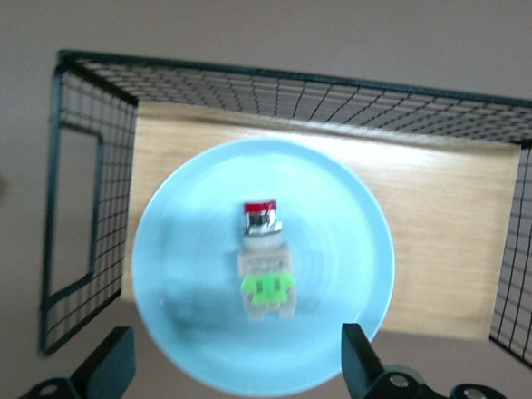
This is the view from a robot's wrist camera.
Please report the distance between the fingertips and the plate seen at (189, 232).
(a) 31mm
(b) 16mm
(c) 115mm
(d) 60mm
(c)
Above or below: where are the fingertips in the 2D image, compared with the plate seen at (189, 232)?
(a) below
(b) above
(a)
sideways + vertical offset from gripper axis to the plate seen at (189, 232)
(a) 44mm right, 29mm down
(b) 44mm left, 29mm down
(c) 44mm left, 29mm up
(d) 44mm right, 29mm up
(c)
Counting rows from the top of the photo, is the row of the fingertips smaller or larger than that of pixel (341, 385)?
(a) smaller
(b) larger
(a)
